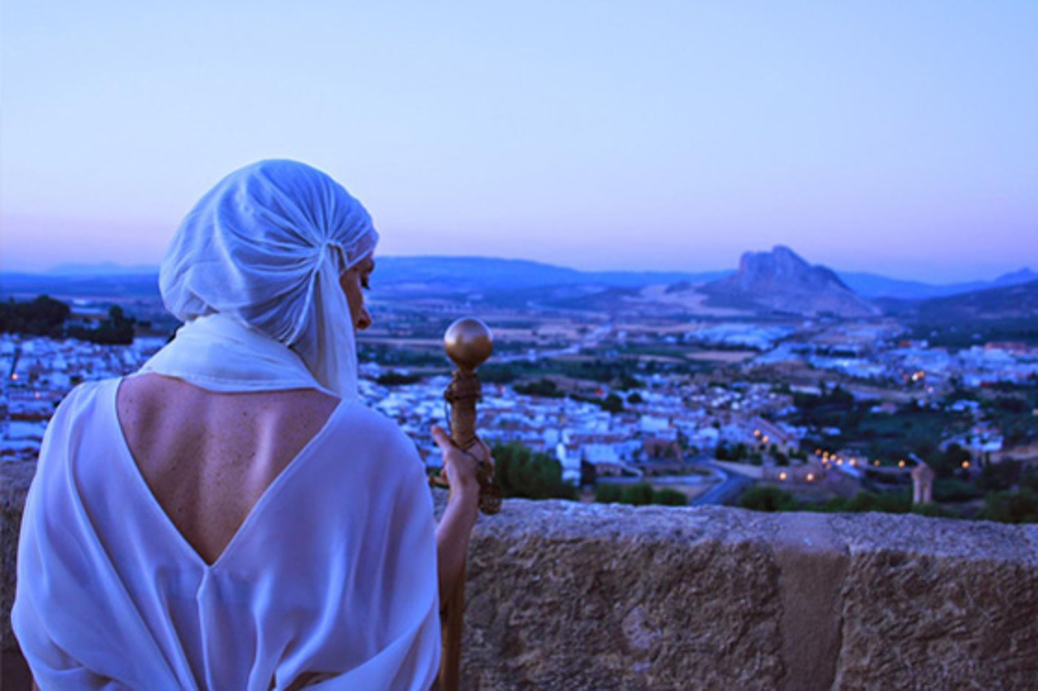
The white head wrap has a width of 0.26 m.
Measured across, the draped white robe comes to 0.45 m.
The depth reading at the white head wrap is 1.40 m.
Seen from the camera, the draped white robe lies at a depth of 1.35 m.
